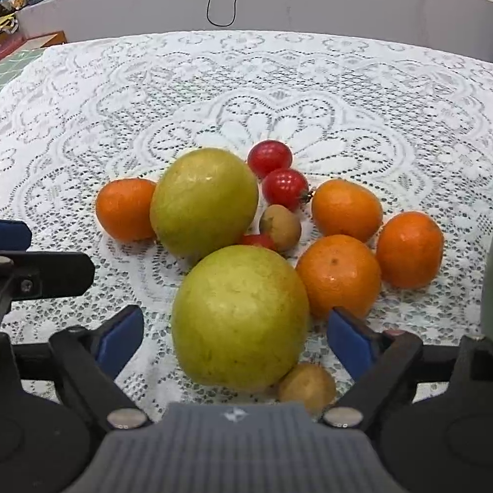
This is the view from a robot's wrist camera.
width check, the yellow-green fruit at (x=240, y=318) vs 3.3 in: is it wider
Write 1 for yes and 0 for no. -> 0
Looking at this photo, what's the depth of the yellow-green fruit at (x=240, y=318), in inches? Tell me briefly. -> 5.7 in.
